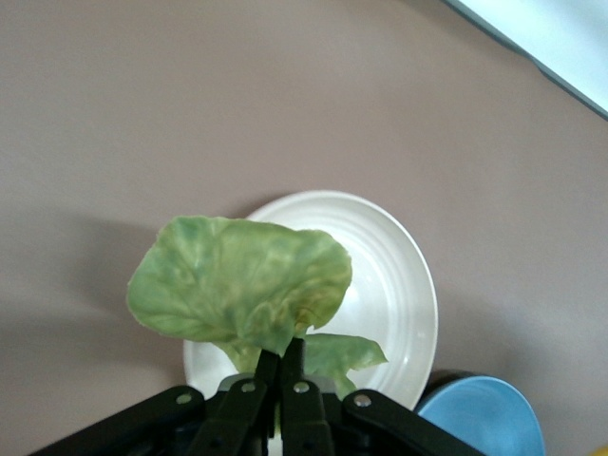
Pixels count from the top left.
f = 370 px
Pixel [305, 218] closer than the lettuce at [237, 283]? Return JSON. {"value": false}
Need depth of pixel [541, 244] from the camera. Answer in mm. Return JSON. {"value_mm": 397}
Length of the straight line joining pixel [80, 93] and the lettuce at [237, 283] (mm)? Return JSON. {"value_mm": 166}
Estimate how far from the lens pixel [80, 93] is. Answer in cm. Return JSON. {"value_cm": 21.7}
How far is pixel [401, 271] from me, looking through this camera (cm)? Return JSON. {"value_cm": 29.2}
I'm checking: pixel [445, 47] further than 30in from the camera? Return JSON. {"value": false}
